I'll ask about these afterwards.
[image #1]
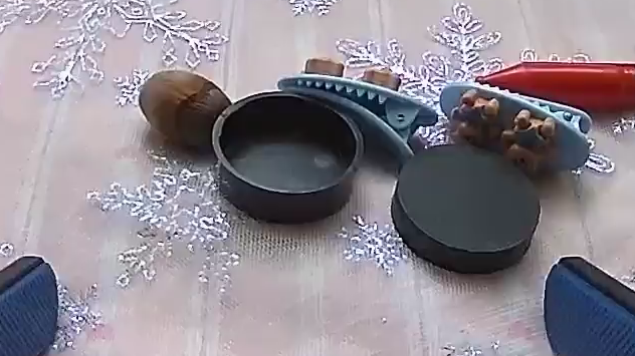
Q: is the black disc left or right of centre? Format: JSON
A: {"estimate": "right"}
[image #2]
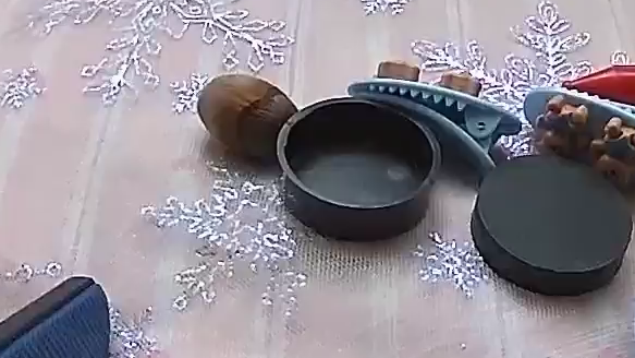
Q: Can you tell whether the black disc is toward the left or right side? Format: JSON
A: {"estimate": "right"}
